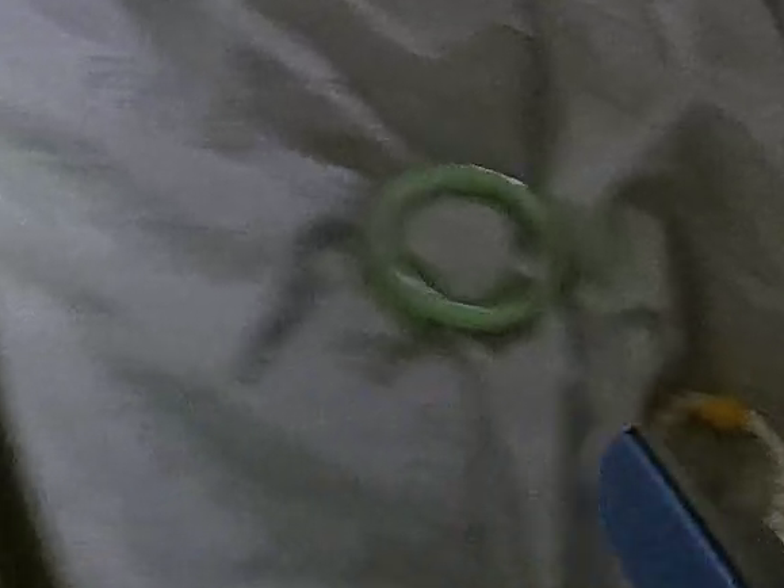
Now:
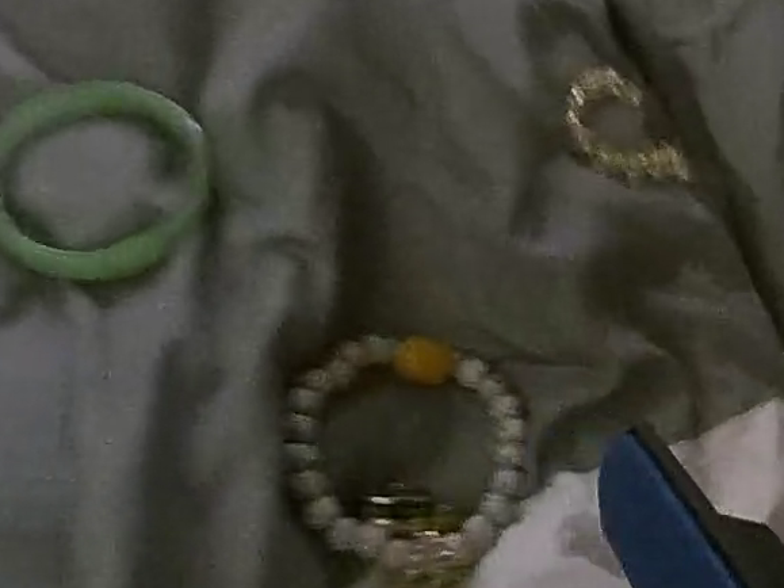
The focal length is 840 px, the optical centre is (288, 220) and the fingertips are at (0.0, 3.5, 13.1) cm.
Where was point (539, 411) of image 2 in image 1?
out of view
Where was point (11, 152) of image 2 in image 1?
[396, 214]
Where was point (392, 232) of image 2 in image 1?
[708, 312]
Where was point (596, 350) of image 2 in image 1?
out of view
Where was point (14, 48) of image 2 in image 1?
[382, 122]
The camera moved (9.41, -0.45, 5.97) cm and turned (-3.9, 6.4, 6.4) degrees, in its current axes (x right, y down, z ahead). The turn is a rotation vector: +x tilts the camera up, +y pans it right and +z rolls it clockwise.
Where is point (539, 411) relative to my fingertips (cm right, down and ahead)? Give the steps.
In image 1: out of view, so can't triangulate
Depth ≈ 21.1 cm
Right of the camera ≈ 6.6 cm
Down from the camera ≈ 5.0 cm
Offset = (right, down, depth) − fingertips = (6.6, 5.0, 21.1) − (0.0, 3.5, 13.1) = (6.6, 1.5, 8.0) cm
Between the fingers? no
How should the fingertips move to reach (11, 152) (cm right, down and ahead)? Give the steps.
In image 1: (396, 214)
Lens distortion: small
Without the rotation = (396, 214) rotated by (3.9, -6.4, -6.4) degrees = (297, 150)
Parallax in x = 297 − 11 = 286 px
Pixels from centre = 297 − 288 = 9 px
Depth = (focal length × move right − pixels from centre × move ahead) ÷ parallax = (840 × 9.41 − 9 × 5.97) ÷ 286 = (7904.4 − 53.73) ÷ 286 = 7850.67 ÷ 286 = 27.4 cm
Right of the camera ≈ -9.4 cm
Down from the camera ≈ -2.3 cm
Offset = (right, down, depth) − fingertips = (-9.4, -2.3, 27.4) − (0.0, 3.5, 13.1) = (-9.4, -5.8, 14.3) cm
Between the fingers? no
